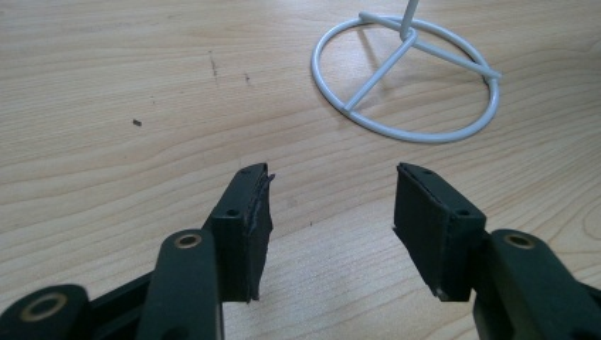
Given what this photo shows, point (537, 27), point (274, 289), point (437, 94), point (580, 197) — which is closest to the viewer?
point (274, 289)

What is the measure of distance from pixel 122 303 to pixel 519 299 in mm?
75

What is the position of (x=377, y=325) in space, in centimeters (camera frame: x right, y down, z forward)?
(3.3, 6.7, 13.3)

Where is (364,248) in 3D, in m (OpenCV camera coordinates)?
(0.032, 0.039, 0.152)

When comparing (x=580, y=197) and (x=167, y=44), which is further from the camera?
(x=167, y=44)

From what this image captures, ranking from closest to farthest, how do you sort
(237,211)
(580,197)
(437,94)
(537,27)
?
(237,211)
(580,197)
(437,94)
(537,27)

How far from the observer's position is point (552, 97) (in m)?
0.224

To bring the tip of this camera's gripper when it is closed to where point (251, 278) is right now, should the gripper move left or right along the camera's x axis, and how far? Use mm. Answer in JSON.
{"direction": "left", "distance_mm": 22}

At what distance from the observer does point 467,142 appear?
0.640ft

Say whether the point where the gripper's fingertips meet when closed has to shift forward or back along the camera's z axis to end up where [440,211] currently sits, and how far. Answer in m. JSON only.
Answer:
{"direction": "back", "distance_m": 0.039}

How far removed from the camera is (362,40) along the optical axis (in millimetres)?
249

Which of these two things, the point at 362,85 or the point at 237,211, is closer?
the point at 237,211

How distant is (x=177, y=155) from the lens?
177 millimetres

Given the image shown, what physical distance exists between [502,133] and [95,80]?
274 mm

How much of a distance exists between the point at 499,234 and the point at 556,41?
0.295 metres

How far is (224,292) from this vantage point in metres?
0.076

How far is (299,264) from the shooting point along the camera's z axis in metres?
0.146

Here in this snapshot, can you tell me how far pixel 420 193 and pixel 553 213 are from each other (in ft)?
0.449

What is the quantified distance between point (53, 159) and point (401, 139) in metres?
0.203

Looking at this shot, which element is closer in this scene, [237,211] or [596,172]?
[237,211]

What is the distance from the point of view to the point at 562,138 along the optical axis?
0.202m

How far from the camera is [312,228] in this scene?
0.156 meters

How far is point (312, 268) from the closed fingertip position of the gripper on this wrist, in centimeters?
5.0

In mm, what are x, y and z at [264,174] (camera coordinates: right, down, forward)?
(-12, 1, 98)

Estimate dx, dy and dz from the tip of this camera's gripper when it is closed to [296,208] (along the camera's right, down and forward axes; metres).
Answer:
(-0.012, 0.013, 0.049)

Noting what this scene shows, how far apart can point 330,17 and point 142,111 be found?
173 mm

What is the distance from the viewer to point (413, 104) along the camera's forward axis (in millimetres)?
211
